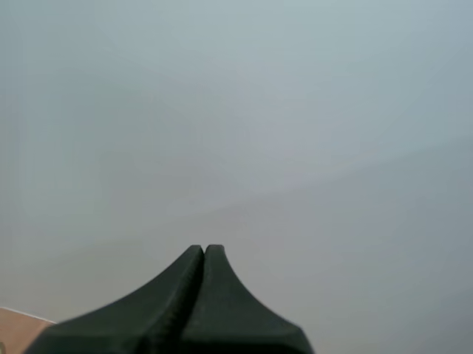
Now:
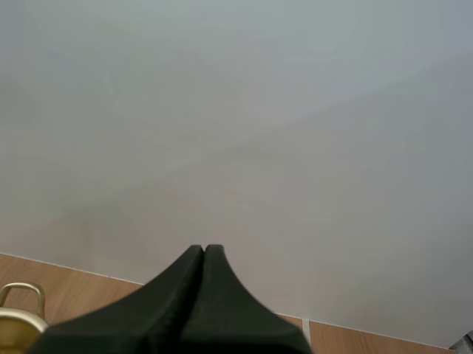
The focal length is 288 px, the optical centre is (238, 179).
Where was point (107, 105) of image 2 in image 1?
[105, 155]
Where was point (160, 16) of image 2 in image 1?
[168, 80]
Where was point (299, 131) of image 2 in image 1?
[295, 195]
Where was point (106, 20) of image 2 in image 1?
[116, 79]
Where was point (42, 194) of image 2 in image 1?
[24, 238]
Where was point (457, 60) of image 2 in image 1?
[445, 141]
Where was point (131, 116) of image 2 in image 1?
[128, 169]
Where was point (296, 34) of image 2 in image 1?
[296, 106]
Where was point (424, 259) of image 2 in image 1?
[419, 332]
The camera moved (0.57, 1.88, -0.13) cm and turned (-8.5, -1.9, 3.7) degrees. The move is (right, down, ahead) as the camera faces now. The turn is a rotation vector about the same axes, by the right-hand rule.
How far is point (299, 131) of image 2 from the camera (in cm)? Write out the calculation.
In image 1: (295, 195)
Lens distortion: small
Corrected for the turn = (295, 195) rotated by (8.5, 1.9, -3.7) degrees = (305, 148)
Parallax in y = 148 − 131 = 17 px
Pixels from centre = 148 − 179 = -31 px
Depth = (focal length × move down − pixels from centre × move ahead) / parallax = (288 × 1.88 − (-31) × (-0.13)) / 17 = (541.44 − 4.03) / 17 = 537.41 / 17 = 31.6 cm
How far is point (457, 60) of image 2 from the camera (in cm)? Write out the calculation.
In image 1: (445, 141)
Lens distortion: small
Corrected for the turn = (445, 141) rotated by (8.5, 1.9, -3.7) degrees = (463, 80)
Parallax in y = 80 − 60 = 20 px
Pixels from centre = 80 − 179 = -99 px
Depth = (focal length × move down − pixels from centre × move ahead) / parallax = (288 × 1.88 − (-99) × (-0.13)) / 20 = (541.44 − 12.87) / 20 = 528.57 / 20 = 26.4 cm
